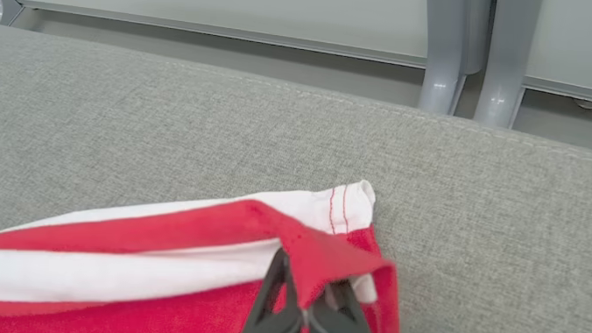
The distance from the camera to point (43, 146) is 0.237 meters.
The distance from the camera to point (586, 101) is 0.452 meters.
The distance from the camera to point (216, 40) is 0.666 meters.
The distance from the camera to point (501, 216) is 0.146 meters.
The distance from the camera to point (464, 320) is 0.127 meters.
